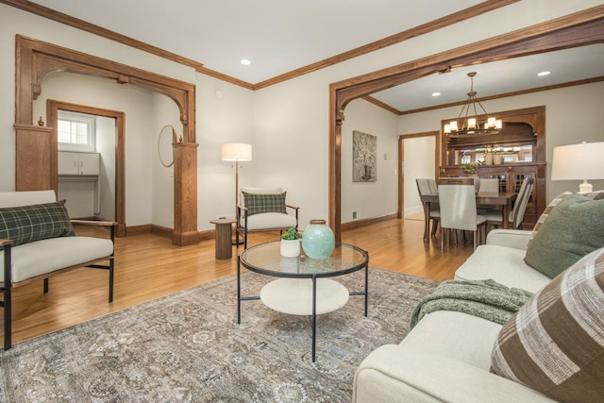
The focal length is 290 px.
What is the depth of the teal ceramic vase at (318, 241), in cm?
190.3
